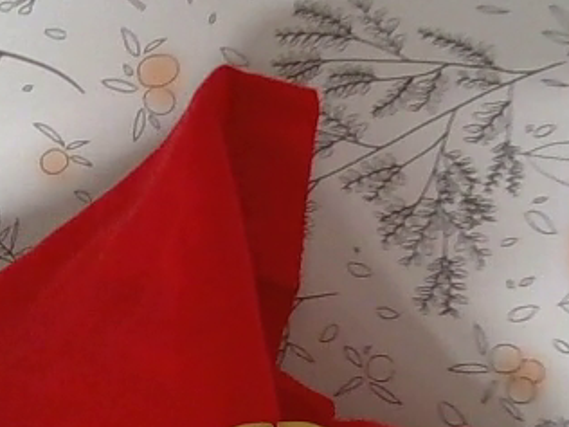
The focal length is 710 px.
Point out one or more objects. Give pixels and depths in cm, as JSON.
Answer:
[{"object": "cloth", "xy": [81, 390], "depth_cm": 18.2}]

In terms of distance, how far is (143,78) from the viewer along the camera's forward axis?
219 millimetres

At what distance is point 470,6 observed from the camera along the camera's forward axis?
0.736 feet

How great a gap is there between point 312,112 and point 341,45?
25 mm

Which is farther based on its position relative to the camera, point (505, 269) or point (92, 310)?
point (505, 269)

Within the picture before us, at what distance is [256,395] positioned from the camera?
0.172 metres

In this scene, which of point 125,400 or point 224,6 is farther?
point 224,6

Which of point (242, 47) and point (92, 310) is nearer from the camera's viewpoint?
point (92, 310)

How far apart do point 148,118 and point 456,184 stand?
0.097 m

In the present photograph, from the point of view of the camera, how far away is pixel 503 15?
22.4 cm

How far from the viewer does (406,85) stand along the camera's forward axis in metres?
0.220

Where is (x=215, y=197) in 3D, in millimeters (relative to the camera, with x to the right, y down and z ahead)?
(-19, -5, 191)

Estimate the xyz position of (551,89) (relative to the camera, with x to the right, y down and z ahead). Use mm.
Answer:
(84, -39, 221)

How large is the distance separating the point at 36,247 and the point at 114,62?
0.063m

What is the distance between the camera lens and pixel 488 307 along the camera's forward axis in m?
0.210

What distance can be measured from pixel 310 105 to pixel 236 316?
71 mm

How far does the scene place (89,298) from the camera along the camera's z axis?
0.630 feet

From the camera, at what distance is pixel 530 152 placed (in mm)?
218
